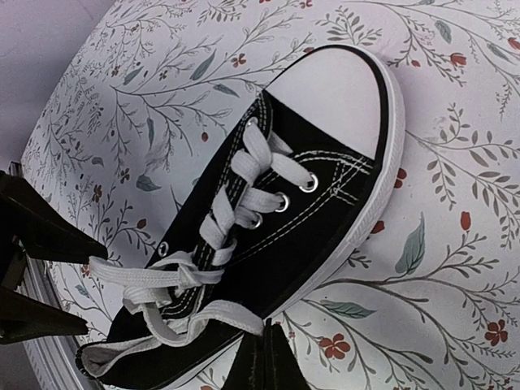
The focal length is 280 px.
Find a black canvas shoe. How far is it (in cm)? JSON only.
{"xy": [293, 191], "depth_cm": 12.5}
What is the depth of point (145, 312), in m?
0.112
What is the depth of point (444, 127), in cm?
12.8
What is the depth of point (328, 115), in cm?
11.9
